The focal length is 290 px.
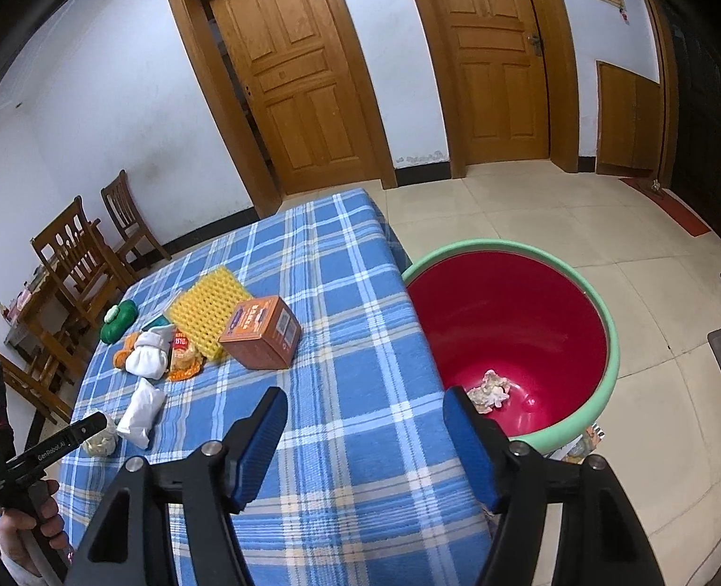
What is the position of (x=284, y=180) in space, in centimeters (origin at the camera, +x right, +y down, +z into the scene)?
(-59.0, -88.3, 208.6)

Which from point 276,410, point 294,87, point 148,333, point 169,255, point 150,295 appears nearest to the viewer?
point 276,410

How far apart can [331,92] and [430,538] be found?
2048mm

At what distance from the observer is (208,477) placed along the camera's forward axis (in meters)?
0.057

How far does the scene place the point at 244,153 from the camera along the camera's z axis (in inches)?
65.20

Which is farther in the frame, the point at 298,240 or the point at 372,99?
the point at 372,99

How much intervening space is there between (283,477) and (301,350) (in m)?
0.110

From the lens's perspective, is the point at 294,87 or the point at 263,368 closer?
the point at 263,368

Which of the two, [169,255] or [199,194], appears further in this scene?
[169,255]

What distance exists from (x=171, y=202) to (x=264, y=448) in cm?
239.5

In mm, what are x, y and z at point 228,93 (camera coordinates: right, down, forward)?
(-862, -1326, 1418)

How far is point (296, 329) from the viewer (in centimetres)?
24.6

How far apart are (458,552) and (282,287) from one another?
0.296 metres

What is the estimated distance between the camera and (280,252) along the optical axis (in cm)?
37.8

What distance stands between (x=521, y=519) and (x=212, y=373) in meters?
0.278

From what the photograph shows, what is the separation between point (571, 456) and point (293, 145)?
7.262ft

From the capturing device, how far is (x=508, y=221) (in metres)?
1.240

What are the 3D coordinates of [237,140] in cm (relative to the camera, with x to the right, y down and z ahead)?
(-79.3, -101.1, 157.5)

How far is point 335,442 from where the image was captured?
0.173 m

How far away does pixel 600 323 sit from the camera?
204mm

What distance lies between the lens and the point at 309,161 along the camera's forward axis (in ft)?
6.401

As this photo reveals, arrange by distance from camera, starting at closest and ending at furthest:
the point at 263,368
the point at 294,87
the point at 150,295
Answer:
1. the point at 263,368
2. the point at 150,295
3. the point at 294,87

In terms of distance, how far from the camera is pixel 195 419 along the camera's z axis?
0.214 metres
